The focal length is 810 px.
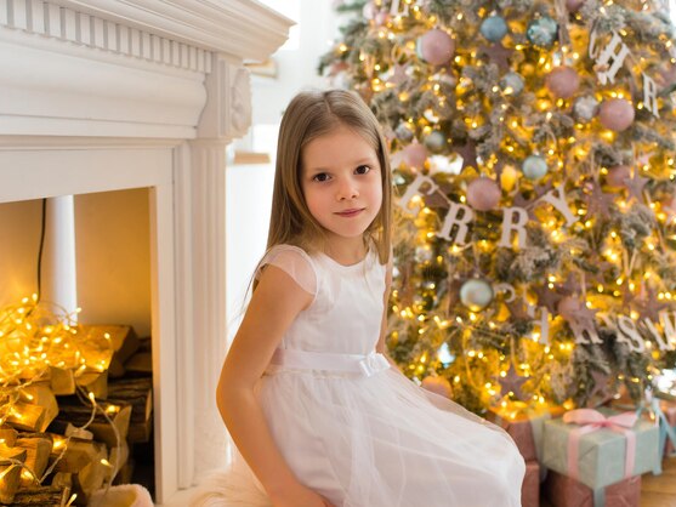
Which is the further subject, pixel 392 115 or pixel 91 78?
pixel 392 115

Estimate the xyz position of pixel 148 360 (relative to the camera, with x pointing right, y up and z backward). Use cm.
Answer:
(-45, -26, -194)

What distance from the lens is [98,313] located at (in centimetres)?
204

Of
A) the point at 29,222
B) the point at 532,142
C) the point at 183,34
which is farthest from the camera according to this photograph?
the point at 532,142

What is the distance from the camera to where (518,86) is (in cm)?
226

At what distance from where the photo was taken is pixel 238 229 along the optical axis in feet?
11.4

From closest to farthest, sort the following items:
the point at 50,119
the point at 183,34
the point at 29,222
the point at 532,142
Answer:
1. the point at 50,119
2. the point at 183,34
3. the point at 29,222
4. the point at 532,142

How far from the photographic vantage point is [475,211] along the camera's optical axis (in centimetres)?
242

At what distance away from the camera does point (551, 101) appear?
2393mm

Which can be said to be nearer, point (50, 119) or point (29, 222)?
point (50, 119)

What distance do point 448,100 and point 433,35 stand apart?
19cm

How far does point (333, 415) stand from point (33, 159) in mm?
609

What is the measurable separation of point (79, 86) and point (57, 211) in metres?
0.80

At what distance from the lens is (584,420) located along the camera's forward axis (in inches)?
90.4

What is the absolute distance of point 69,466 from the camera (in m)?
1.56

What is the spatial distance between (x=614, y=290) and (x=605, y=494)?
0.63 meters

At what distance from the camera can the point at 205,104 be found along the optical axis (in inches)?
67.5

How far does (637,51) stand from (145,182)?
159 cm

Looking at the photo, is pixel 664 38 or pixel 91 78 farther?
pixel 664 38

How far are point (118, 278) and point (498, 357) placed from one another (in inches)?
45.0

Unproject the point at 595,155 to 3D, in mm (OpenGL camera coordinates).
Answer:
(754, 286, -2363)

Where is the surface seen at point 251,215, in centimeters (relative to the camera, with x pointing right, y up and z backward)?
(-39, 17, -365)

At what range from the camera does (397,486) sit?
119 centimetres
